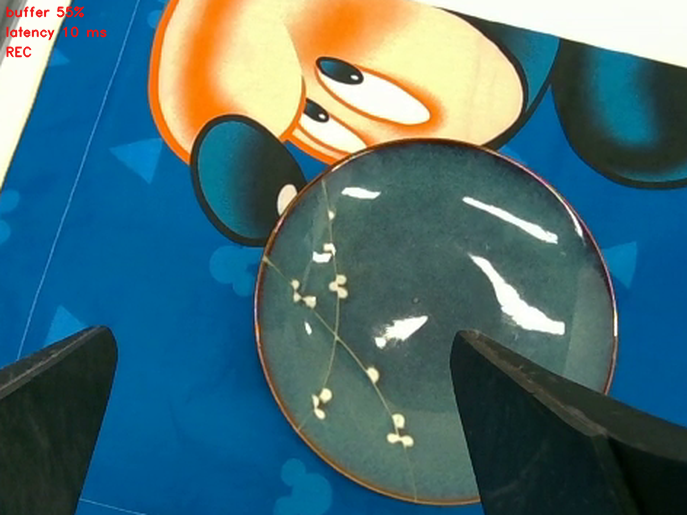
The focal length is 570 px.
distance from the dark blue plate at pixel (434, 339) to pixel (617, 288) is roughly 12.5 cm
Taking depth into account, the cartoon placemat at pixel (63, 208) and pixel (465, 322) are 25.9 cm apart.
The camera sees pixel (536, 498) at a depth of 9.7 cm.
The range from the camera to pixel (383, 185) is 35.8 cm.
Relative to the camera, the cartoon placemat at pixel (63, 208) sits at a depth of 34.5 cm.
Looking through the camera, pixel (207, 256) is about 34.7 cm away.
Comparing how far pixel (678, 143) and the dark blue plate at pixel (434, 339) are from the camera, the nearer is the dark blue plate at pixel (434, 339).
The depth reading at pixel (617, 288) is 37.1 cm.
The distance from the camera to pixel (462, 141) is 36.0 cm.
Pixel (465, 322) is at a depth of 35.3 cm.
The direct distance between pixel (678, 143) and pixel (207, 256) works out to 32.7 cm.
